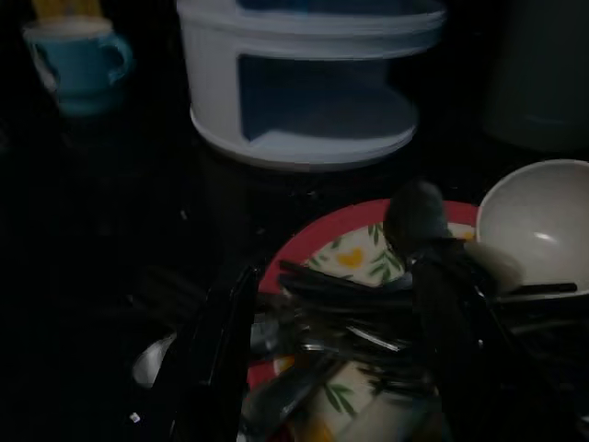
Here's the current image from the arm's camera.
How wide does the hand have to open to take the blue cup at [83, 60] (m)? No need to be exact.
0.09 m
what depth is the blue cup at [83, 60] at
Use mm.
369 mm
